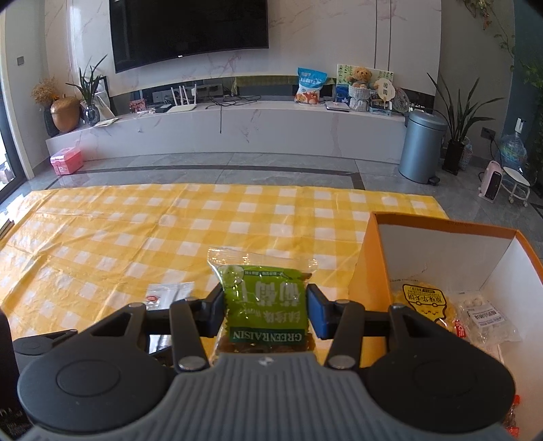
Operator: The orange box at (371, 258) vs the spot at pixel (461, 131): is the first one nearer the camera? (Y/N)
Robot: Y
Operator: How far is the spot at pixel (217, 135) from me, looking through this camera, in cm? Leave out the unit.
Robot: 155.5
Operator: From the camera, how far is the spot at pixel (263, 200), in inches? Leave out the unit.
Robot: 17.5
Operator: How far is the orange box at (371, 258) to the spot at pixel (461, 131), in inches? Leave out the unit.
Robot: 68.4
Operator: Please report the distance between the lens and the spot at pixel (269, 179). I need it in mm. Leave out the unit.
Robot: 1334
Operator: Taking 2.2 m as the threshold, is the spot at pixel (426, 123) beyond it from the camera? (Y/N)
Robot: N
